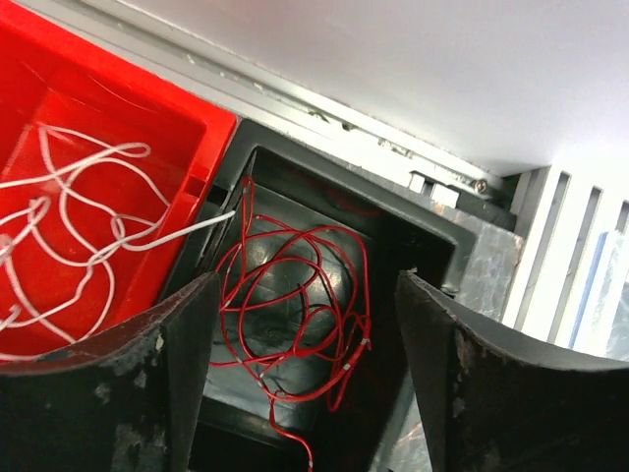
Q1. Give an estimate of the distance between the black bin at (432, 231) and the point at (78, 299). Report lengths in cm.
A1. About 19.3 centimeters.

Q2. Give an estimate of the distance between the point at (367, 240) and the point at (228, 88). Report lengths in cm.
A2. About 15.1 centimeters.

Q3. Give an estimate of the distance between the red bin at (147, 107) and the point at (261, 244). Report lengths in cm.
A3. About 9.9 centimeters.

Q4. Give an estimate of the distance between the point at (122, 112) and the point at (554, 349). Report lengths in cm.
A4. About 20.8 centimeters.

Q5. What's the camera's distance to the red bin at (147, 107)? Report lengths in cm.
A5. Around 16.9 centimeters.

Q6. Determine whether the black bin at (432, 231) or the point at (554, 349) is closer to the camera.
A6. Going with the point at (554, 349).

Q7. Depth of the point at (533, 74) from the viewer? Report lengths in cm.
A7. Around 19.0 centimeters.

